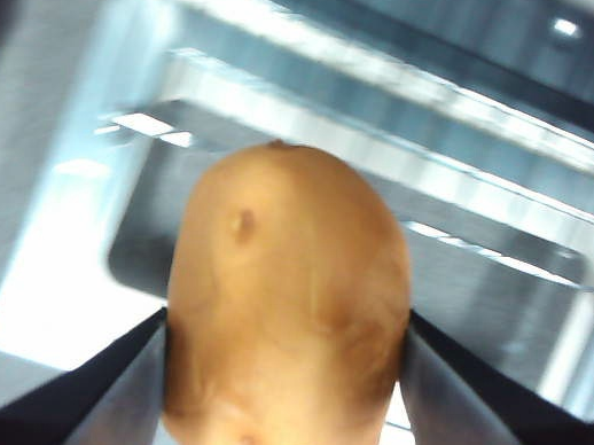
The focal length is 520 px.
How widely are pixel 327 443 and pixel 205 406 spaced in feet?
0.081

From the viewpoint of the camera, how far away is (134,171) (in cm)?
26.4

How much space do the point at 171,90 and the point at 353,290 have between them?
19.2 cm

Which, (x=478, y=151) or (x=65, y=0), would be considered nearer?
(x=65, y=0)

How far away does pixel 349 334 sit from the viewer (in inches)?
4.03

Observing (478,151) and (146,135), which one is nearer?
(146,135)

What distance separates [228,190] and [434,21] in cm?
18.8

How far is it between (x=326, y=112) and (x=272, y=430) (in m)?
0.201

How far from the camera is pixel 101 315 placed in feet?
0.900

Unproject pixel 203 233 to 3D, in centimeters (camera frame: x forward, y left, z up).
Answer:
(11.1, 2.0, -0.2)

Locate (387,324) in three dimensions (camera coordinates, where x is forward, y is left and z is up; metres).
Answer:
(0.109, -0.019, -0.021)

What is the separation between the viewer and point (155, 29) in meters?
0.255

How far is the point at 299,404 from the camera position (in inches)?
3.87

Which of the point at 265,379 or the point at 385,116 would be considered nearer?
the point at 265,379

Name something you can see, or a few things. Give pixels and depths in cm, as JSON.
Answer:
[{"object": "potato", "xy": [287, 303], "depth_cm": 10.0}]

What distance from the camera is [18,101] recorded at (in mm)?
251

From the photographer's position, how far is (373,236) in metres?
0.109

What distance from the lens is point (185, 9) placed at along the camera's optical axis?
25.5 centimetres
